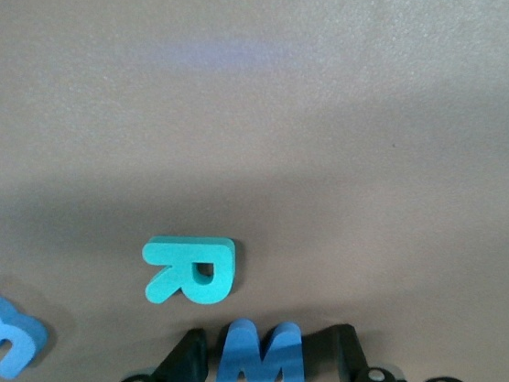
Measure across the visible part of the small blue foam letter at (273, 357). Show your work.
Actual size ≈ 3.3 cm
Opposite edges: (223, 354), (302, 360)
Size in the image = √((302 − 223)² + (360 − 354)²) = 79 px
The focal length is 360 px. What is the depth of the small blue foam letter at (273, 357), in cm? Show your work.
Distance from the camera = focal length × actual size / size in the image = 360 × 3.3 / 79 = 15.0 cm
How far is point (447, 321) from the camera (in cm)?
15.2
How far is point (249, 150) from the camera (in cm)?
13.2
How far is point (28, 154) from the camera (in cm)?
13.0
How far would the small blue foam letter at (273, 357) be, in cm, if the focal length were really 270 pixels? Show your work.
Distance from the camera = focal length × actual size / size in the image = 270 × 3.3 / 79 = 11.3 cm
